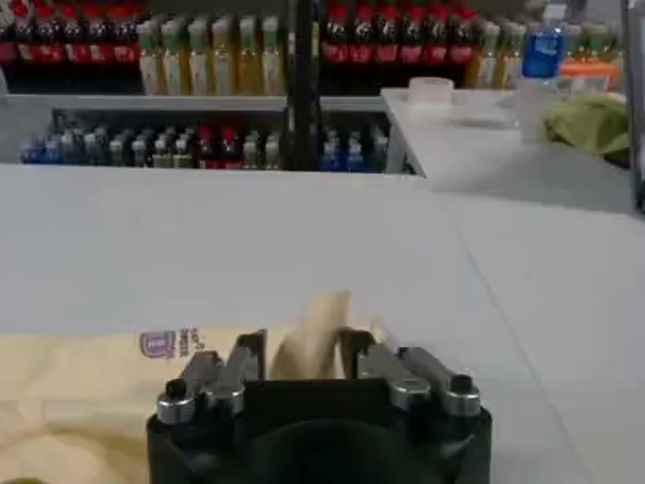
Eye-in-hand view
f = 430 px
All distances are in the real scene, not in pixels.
- I'm wondering how far the spot at pixel x=456, y=145 is from the spot at pixel x=222, y=86.
- It comes to 77.9 centimetres.
- How far is the spot at pixel x=66, y=250 located from the spot at pixel x=79, y=245?
- The distance is about 1.3 centimetres.
- Checking: how far is the spot at pixel x=372, y=150 from my camera right now?
- 135.6 centimetres.
- Give me the range from the camera to the spot at pixel x=222, y=86.
- 124.2 centimetres from the camera.
- quick check: the spot at pixel x=213, y=145 or the spot at pixel x=456, y=145 closer to cam?
- The spot at pixel x=456, y=145 sits closer.
- What is the distance between the spot at pixel x=213, y=145 and the spot at pixel x=372, y=150, measured point to point?
- Estimated: 49.8 centimetres.
